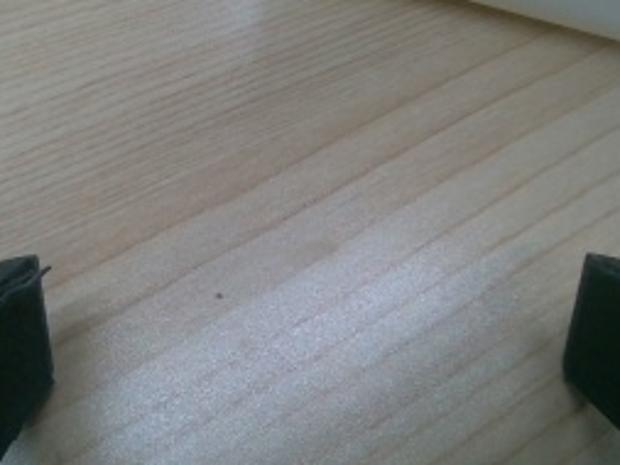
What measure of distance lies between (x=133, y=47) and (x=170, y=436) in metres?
0.09

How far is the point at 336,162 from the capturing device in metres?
0.12

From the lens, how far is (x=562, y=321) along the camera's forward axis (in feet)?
0.35

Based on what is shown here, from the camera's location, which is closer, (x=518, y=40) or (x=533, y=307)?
(x=533, y=307)

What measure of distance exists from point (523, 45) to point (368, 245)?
0.07m

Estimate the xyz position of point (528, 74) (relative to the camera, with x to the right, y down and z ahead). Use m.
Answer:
(0.052, -0.038, 0.136)

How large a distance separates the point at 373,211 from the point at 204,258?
0.04 meters

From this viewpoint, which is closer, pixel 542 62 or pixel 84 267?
pixel 84 267

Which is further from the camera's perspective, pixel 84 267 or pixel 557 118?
pixel 557 118

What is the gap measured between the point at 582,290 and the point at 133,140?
0.302ft

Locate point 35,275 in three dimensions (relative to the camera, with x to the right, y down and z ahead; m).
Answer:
(-0.041, 0.006, 0.075)

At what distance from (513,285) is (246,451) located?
2.41 inches

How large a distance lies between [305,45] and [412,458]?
0.320 feet

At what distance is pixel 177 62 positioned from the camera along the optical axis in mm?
129

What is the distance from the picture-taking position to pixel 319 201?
0.375ft

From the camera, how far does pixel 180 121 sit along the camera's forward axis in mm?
121

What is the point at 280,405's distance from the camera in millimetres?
95

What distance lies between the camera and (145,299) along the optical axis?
101 millimetres

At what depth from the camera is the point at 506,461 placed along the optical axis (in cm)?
9.5

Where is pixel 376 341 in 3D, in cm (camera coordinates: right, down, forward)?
(1.2, 2.1, 10.2)

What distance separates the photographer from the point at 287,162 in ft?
0.39
